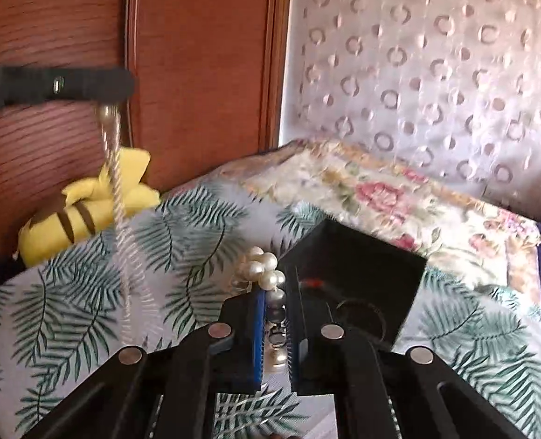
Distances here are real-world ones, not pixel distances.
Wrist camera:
How much is the distance from the point at <429, 295> to the point at <33, 197>? Tell me briefly. Around 37.8 inches.
Estimate the camera's range to the point at <52, 302>. Tell me briefly. Roughly 9.9 inches.
Not the pixel distance, the real one: how far is the point at <212, 35> from the point at <118, 309>? Tell me briefly. Estimated: 39.8 inches.
Compute the depth of the point at <429, 295> in camera coordinates. Tell me briefly. 11.6 inches.
